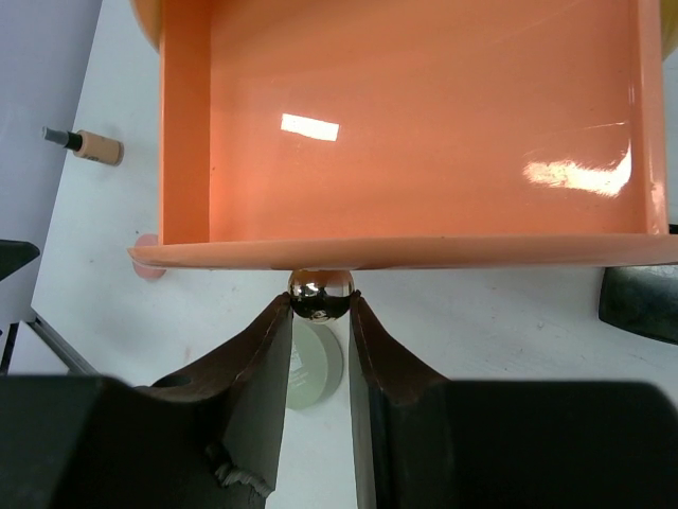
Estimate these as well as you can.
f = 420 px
- For this image, is pixel (x=139, y=304) less than 0.3 metres away from the camera? Format: JSON
- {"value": false}
- Looking at this photo, what's the depth of pixel (x=545, y=202)? [metres] Format: JSON
- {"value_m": 0.134}
- The orange drawer at (x=403, y=127) is how far from the camera? [metres] Format: JSON
- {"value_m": 0.159}
- From this vantage point, how far off is pixel (x=270, y=425)? [metres] Format: JSON
- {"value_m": 0.100}
